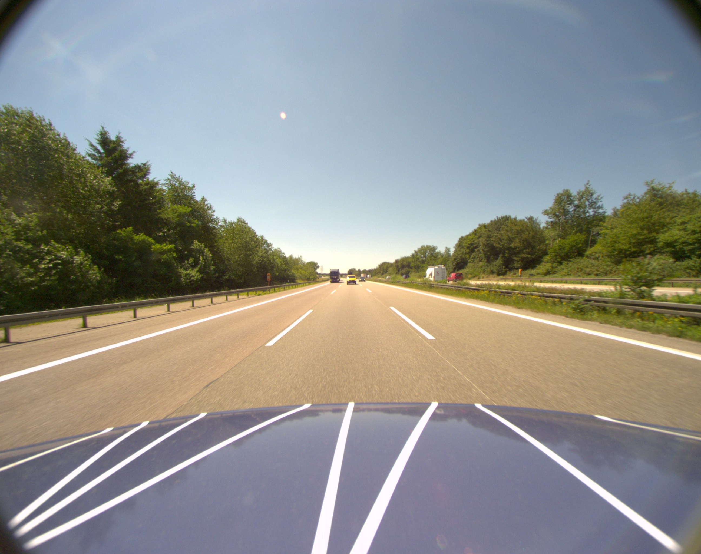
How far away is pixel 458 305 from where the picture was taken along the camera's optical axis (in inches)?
502

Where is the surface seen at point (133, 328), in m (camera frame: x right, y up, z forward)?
(-8.14, -1.80, 9.18)

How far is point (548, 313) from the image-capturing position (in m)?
9.11

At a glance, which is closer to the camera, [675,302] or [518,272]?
[675,302]

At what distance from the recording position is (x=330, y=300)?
17.7 metres

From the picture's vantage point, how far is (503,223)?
5131cm

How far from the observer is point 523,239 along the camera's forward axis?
44201mm

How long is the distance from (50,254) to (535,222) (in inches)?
2277

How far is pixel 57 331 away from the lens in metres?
8.97

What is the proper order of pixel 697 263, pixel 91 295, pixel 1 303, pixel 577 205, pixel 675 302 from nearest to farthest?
pixel 675 302 → pixel 1 303 → pixel 91 295 → pixel 697 263 → pixel 577 205

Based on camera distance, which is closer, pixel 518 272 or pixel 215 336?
pixel 215 336

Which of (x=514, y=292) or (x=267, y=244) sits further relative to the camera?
(x=267, y=244)

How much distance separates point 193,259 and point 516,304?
87.2ft

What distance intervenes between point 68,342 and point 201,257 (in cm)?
1980

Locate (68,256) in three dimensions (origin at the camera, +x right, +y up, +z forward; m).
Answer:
(-14.51, 1.17, 12.59)

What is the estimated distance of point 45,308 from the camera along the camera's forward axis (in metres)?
12.5

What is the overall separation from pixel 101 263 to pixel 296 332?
19.2 metres

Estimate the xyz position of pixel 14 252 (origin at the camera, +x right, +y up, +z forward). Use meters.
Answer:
(-15.46, 1.25, 11.28)

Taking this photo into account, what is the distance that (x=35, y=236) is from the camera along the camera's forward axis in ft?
39.8

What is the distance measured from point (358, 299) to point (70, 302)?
16456mm

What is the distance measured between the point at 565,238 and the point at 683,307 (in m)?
41.9

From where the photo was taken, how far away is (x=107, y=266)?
1772 cm

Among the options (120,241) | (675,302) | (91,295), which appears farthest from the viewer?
(120,241)
